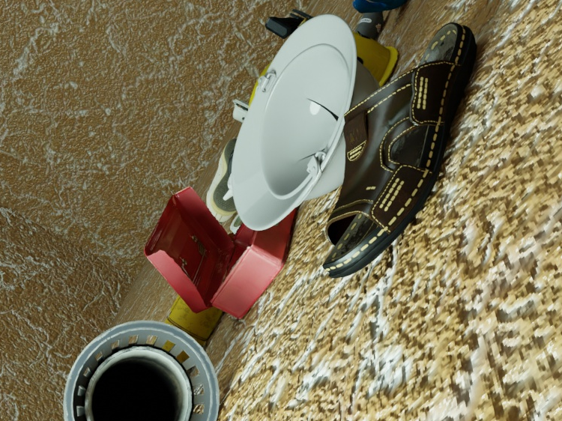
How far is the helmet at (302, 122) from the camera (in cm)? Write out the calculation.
Edges: (339, 17), (260, 231)
Real size parallel to the image plane ≈ 26.6 cm
Size in the image = √((339 − 260)² + (231 − 17)²) = 228 px
Focal length ≈ 690 px
Distance = focal length × real size / size in the image = 690 × 26.6 / 228 = 80.5 cm
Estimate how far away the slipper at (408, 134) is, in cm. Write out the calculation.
Edges: (445, 24), (366, 264)
Real size parallel to the image plane ≈ 22.1 cm
Size in the image = √((445 − 366)² + (264 − 24)²) = 253 px
Distance = focal length × real size / size in the image = 690 × 22.1 / 253 = 60.3 cm
